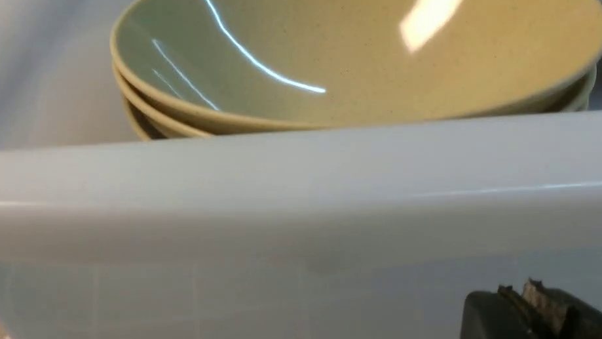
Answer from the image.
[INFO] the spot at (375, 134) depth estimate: 14.5 centimeters
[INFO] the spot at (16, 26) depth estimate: 22.8 centimeters
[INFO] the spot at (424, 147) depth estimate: 14.0 centimeters
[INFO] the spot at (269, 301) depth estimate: 18.2 centimeters
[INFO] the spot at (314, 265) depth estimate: 13.7 centimeters
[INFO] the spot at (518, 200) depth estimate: 13.1 centimeters
